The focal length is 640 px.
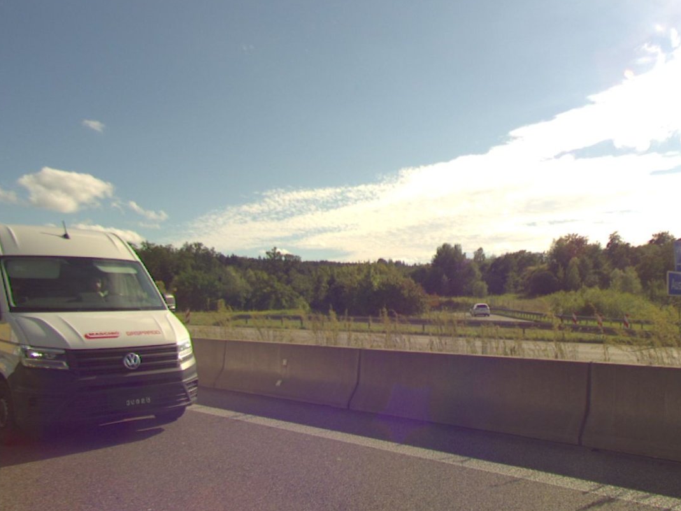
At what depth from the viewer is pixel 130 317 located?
366 inches

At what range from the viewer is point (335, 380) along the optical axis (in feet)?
30.2

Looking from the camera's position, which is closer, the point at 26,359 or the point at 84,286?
the point at 26,359

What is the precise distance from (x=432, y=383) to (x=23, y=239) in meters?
6.19

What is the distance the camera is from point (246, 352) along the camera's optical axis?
11.0 metres

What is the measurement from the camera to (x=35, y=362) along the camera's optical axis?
310 inches

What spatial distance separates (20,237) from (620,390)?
8445mm

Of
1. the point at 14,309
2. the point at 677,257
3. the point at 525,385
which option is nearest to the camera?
the point at 525,385

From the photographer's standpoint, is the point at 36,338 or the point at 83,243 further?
the point at 83,243

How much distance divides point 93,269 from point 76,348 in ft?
6.46

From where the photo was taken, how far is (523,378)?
686 cm

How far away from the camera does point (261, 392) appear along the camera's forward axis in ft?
33.7

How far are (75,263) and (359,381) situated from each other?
14.5 feet

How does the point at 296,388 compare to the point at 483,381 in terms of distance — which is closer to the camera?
the point at 483,381

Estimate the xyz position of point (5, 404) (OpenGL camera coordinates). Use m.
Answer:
(-3.81, -1.68, -7.81)

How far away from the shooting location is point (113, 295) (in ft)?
31.8

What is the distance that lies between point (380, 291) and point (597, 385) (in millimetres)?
46449

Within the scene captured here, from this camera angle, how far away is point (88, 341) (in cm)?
829

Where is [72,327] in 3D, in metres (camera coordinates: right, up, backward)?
(-3.28, -0.88, -8.38)

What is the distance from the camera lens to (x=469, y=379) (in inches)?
291

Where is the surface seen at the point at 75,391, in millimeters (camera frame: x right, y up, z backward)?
(-3135, -1599, -8038)

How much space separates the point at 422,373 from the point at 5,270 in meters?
5.73

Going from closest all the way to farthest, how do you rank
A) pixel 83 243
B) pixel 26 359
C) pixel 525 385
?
pixel 525 385 → pixel 26 359 → pixel 83 243
